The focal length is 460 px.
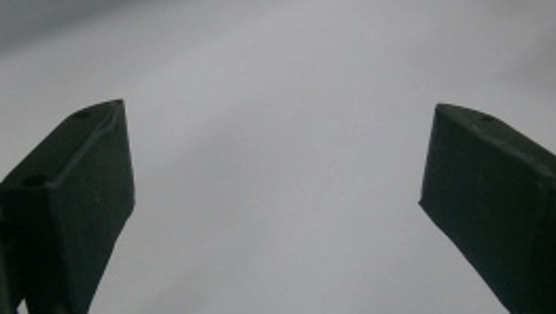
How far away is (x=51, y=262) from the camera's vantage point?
0.07 m

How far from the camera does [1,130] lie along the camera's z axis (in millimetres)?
179

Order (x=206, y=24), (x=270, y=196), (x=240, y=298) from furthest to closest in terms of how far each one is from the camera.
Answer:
(x=206, y=24) → (x=270, y=196) → (x=240, y=298)

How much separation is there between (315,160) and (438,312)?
84 millimetres

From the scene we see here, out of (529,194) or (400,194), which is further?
(400,194)

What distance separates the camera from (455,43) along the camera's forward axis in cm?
28.8

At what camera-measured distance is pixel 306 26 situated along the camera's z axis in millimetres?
258

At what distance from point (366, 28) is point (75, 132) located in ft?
0.71

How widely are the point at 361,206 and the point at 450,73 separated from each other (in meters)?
0.11

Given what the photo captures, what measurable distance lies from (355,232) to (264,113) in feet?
0.23

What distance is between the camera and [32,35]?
20.3cm

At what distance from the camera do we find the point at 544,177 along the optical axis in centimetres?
7.6

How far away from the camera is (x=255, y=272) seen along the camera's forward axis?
18.5 cm

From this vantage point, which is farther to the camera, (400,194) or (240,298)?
(400,194)

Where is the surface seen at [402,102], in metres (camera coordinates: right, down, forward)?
(0.066, -0.029, 0.252)

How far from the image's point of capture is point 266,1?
25.8 cm

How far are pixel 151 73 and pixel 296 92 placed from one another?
0.236ft

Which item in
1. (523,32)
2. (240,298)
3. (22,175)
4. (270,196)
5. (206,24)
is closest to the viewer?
(22,175)

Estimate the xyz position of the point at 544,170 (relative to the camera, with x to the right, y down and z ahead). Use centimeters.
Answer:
(4.3, 0.2, 7.7)

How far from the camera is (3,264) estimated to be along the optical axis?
63 millimetres

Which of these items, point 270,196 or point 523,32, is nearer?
point 270,196

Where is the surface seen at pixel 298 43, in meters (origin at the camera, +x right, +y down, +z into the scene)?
(0.011, -0.062, 0.250)

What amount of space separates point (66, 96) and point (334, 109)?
0.13m
